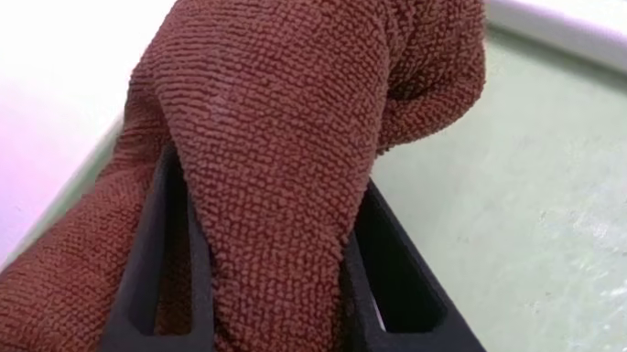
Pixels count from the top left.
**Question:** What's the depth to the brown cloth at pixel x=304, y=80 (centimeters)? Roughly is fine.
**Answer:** Looks like 10 cm.

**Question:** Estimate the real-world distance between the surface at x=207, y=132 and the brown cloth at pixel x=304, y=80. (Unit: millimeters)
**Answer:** Roughly 19 mm.

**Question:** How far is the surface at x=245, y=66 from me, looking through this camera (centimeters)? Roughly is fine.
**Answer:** Depth: 10 cm.

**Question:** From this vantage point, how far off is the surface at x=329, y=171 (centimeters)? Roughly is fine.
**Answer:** Depth: 10 cm.

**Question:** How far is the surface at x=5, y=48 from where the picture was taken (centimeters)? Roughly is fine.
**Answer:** Depth: 22 cm.

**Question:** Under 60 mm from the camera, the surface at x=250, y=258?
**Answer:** No.

